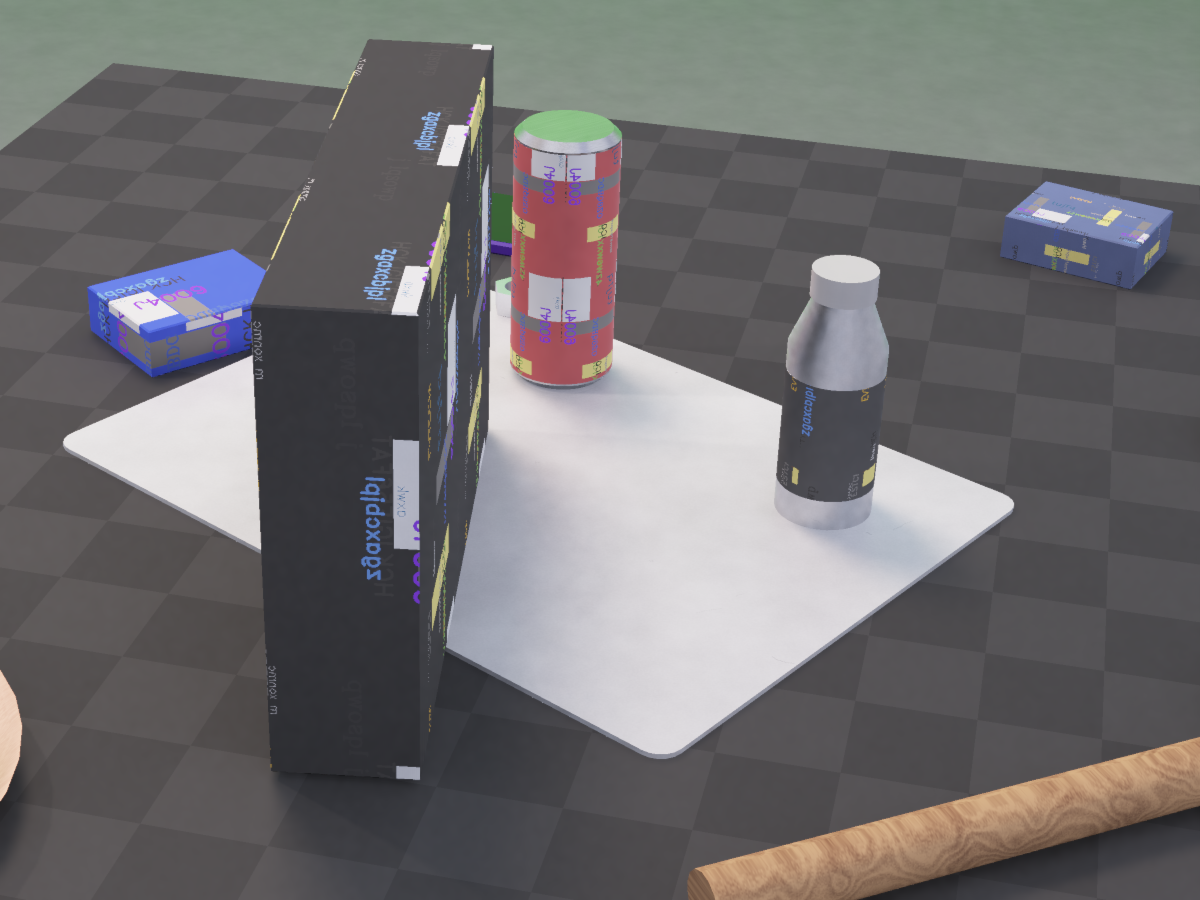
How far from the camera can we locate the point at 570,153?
1.05 metres

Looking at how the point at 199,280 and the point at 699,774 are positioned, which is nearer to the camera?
the point at 699,774

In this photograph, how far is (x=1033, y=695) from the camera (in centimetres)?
90.3

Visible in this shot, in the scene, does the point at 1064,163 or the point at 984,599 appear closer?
the point at 984,599

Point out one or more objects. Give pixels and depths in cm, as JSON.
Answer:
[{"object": "can", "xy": [564, 248], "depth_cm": 107.9}]

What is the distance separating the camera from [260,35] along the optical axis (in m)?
3.73

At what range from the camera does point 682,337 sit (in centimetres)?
118.5

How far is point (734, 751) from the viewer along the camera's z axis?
2.827ft

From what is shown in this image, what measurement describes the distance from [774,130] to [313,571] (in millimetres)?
2714

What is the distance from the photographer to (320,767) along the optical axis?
833 millimetres

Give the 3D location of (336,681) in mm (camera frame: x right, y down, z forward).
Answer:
(-98, 86, 813)

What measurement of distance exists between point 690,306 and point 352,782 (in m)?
0.46

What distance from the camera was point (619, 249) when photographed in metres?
1.28

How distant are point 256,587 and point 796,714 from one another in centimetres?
24.3

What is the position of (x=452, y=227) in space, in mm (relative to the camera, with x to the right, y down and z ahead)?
(-57, -85, 841)

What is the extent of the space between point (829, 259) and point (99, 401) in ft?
1.24

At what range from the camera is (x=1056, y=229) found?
1269 mm

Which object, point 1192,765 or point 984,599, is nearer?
point 1192,765
